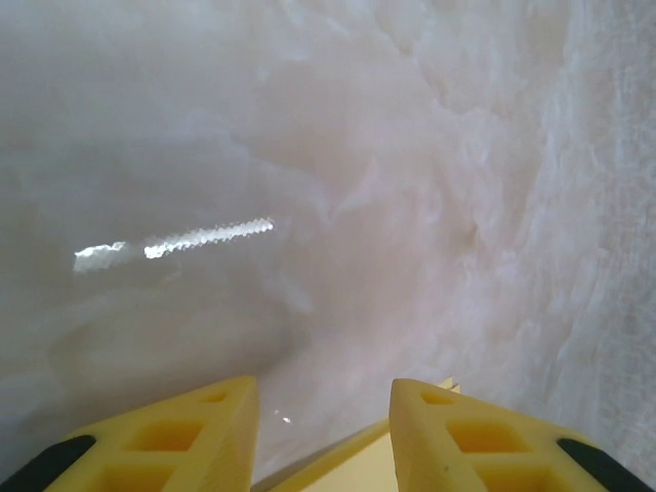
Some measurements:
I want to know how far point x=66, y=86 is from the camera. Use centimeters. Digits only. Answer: 7.0
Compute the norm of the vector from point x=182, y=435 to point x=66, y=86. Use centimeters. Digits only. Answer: 6.5
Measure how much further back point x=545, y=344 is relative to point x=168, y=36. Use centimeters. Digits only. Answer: 12.6
